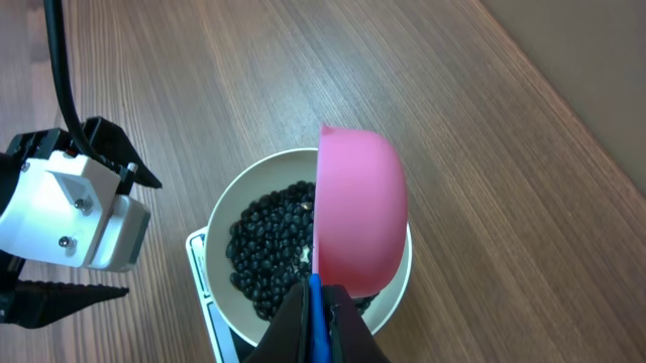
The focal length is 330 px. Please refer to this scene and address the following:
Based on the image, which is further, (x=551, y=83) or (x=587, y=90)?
(x=551, y=83)

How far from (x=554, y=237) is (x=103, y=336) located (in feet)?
1.62

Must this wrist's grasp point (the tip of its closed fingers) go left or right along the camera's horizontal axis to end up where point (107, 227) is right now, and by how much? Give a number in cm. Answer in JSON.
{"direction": "left", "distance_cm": 11.2}

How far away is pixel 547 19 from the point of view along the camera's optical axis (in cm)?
37.4

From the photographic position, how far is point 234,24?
48.3cm

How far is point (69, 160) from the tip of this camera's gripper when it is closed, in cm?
14.1

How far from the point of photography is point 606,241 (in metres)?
0.33

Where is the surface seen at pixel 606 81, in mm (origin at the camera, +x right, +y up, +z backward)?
(299, 104, -339)

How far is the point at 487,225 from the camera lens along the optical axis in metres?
0.35

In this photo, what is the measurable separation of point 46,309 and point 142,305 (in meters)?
0.17

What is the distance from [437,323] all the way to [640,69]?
1.010ft

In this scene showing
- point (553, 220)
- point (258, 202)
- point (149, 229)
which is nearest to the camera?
point (258, 202)

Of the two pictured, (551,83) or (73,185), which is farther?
(551,83)

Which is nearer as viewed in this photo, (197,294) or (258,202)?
(258,202)

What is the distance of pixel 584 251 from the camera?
0.33 meters

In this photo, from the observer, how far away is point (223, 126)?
425 millimetres

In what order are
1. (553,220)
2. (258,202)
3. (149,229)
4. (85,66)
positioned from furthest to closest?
(85,66) → (149,229) → (553,220) → (258,202)

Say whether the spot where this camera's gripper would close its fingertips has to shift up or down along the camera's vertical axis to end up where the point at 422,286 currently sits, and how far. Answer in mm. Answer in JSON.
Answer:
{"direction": "down", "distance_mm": 75}

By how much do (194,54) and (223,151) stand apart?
16.9cm

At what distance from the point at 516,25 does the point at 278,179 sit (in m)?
0.37

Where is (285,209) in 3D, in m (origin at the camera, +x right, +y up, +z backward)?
(-0.033, -0.027, -0.316)

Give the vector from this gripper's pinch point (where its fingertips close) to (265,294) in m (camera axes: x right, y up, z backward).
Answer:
(-0.048, -0.068, -0.198)

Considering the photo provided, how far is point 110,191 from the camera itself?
0.17 meters

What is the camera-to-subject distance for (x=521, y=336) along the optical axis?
12.28 inches

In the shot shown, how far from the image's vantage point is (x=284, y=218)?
313 millimetres

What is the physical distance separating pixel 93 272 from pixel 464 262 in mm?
416

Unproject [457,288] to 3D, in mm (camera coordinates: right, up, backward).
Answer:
(141, -110, -332)
